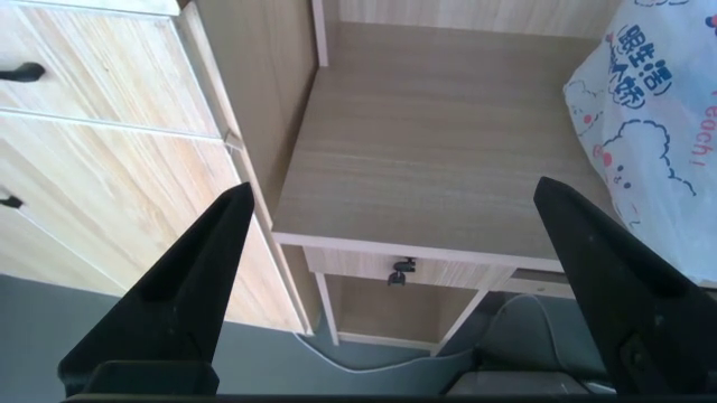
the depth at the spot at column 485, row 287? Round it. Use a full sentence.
The camera sees the spot at column 485, row 287 at a depth of 56 cm.

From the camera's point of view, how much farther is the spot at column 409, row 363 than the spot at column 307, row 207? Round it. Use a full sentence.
The depth gap between the spot at column 307, row 207 and the farther spot at column 409, row 363 is 57 cm.

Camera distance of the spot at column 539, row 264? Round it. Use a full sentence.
The picture puts the spot at column 539, row 264 at a depth of 43 cm.

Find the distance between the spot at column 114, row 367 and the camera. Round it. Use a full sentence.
From the viewpoint of this photo, the spot at column 114, row 367 is 7 cm away.

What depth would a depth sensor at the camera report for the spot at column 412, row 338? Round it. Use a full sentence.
The camera sees the spot at column 412, row 338 at a depth of 96 cm.

